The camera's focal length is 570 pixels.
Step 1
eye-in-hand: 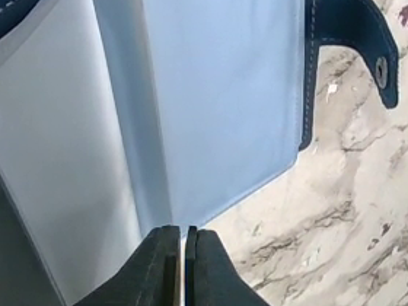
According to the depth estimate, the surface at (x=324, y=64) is 8.3 inches from the camera.
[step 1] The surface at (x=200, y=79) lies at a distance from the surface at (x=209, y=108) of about 0.4 inches.
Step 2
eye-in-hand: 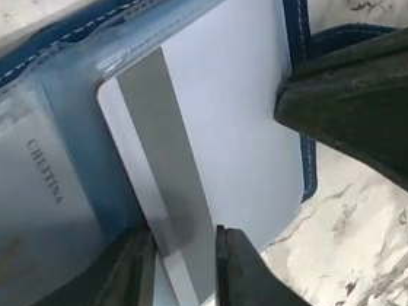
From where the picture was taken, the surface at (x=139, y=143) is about 5.2 inches away.
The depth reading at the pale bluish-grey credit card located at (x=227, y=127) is 6.0 inches.
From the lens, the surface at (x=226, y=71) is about 5.7 inches away.
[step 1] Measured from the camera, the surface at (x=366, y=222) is 11.9 inches away.
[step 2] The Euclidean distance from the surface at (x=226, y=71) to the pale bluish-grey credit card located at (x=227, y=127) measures 0.6 inches.
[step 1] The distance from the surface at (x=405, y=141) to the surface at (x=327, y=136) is 2.9 inches.
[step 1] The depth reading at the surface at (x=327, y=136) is 9.3 inches.
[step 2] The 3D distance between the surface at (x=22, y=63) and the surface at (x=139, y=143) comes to 1.2 inches.
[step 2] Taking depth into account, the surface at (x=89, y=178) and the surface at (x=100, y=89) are 0.9 inches apart.
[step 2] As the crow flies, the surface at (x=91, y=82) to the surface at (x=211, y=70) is 1.3 inches.
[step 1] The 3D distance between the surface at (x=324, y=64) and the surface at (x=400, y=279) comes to 8.7 inches.
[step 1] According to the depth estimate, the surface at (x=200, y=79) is 6.1 inches from the camera.
